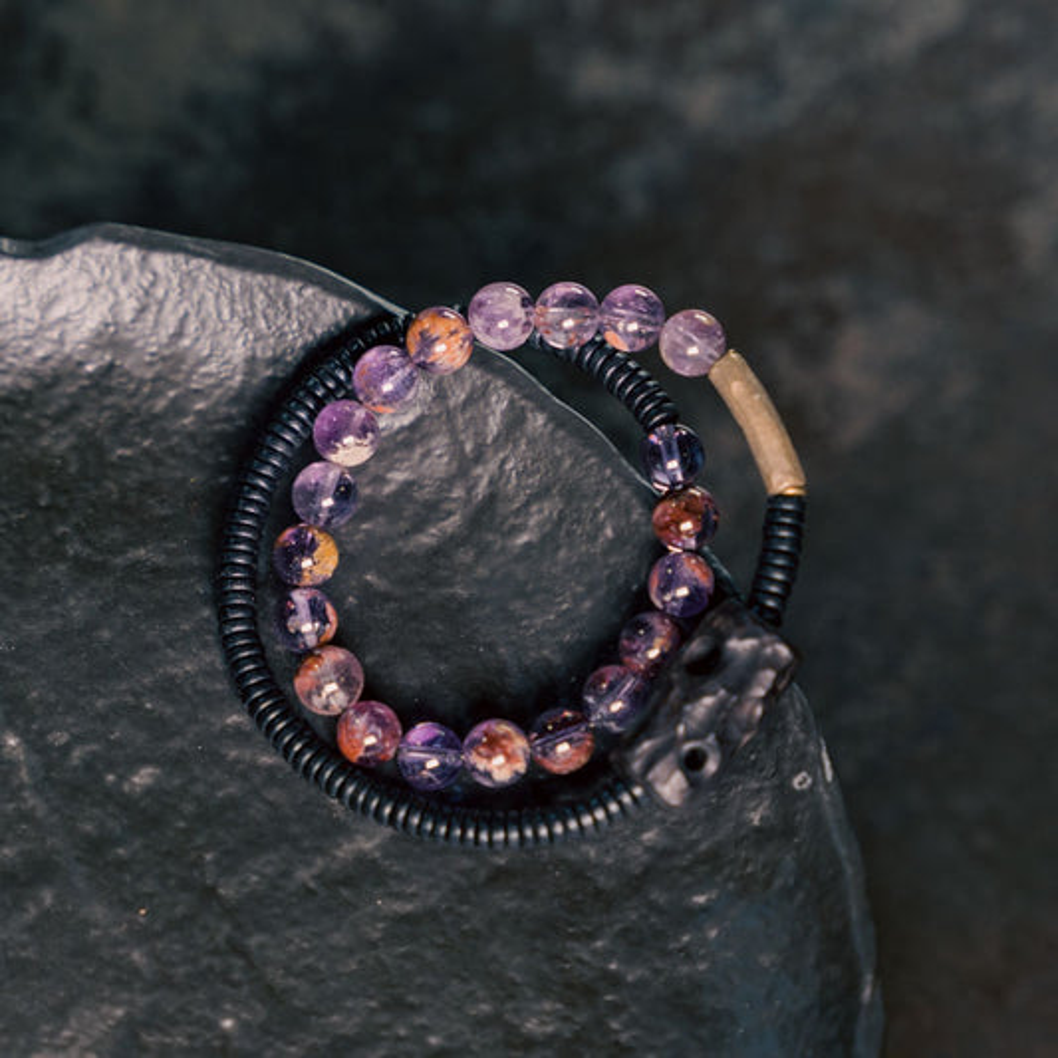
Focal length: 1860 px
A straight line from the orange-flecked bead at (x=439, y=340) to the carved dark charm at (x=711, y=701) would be 2 inches long.
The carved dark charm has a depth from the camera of 8 inches.
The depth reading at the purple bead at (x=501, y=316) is 9 inches.
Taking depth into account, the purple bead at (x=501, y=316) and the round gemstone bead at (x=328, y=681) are 2 inches apart.
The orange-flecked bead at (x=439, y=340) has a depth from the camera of 9 inches.
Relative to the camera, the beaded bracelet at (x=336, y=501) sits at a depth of 9 inches.
